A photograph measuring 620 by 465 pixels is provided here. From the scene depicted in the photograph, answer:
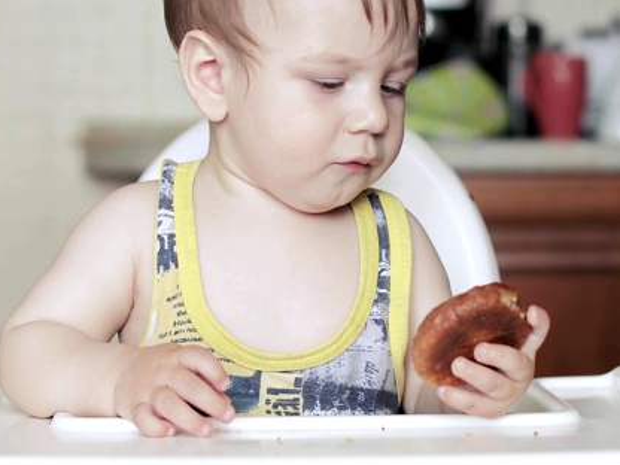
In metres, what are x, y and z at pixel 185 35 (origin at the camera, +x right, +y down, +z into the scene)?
(-0.10, -0.16, 1.06)

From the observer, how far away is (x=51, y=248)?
8.54 feet

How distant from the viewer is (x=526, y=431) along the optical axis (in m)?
0.84

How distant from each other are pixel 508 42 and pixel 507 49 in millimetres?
15

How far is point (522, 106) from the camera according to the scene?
242 centimetres

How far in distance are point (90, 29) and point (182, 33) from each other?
1.56 meters

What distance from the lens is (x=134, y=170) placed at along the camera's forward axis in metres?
2.25

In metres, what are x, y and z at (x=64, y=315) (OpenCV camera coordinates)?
(-0.18, 0.06, 0.96)

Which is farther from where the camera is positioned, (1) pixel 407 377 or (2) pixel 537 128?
(2) pixel 537 128

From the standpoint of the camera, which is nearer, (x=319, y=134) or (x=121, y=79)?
(x=319, y=134)

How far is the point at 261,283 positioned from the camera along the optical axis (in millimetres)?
1028

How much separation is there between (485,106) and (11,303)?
1.01m

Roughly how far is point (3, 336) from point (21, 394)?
56mm

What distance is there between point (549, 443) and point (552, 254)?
1.44 m

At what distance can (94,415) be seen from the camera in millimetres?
898

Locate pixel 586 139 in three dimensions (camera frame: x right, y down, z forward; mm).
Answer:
(499, -168, 2356)

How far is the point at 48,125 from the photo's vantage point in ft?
8.49

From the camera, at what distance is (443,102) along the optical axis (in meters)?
2.29

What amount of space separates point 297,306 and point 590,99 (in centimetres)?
159

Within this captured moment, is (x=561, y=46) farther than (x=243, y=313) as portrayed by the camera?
Yes

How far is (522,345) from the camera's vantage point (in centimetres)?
89
